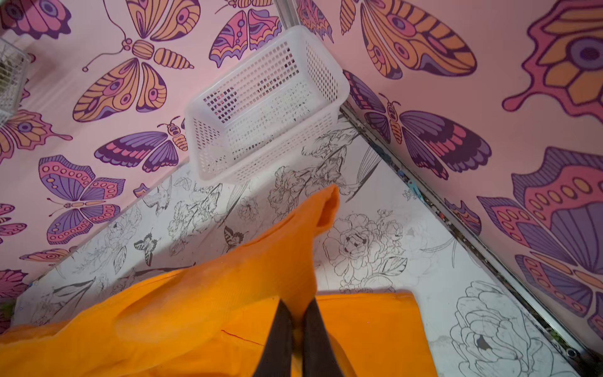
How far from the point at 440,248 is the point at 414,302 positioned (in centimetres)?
8.9

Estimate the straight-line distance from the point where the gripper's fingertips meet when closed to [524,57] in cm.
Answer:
22.4

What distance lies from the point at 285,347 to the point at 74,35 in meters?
0.57

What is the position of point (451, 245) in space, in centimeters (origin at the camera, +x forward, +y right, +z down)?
(33.1, 24.2, 8.7)

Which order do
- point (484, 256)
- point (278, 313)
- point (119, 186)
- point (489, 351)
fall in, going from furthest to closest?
point (119, 186) → point (484, 256) → point (489, 351) → point (278, 313)

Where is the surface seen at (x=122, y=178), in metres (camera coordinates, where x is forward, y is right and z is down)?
(0.598, -0.493, -0.017)

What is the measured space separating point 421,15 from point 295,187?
0.33 metres

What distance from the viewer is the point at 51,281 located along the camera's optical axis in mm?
648

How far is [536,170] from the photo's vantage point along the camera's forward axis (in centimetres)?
19.6

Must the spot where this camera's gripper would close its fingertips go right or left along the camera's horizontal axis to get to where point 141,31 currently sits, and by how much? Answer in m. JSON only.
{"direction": "left", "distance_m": 0.300}

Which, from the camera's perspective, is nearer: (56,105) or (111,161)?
(56,105)

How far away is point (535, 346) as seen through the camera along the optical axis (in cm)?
26.5

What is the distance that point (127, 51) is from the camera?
0.42 metres

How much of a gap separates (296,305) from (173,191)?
61.9 centimetres

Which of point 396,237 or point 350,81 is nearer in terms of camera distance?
point 396,237

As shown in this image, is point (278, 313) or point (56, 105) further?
point (56, 105)

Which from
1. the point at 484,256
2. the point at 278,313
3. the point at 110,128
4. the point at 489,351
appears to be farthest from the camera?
the point at 110,128

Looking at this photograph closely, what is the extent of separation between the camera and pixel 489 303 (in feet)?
0.96

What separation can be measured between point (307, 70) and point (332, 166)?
259 millimetres

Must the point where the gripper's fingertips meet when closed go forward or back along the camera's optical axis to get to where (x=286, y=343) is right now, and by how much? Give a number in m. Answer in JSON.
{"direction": "back", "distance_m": 0.028}

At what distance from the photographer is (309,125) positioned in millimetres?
387

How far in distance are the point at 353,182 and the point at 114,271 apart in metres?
0.66

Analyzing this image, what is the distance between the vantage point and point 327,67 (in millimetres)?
425

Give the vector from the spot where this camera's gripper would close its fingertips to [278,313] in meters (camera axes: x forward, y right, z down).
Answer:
(-0.015, -0.008, -0.005)

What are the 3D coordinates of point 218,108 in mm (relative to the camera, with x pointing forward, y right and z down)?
(568, -211, -192)

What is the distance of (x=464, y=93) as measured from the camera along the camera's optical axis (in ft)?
0.71

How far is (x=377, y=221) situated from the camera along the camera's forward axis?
381mm
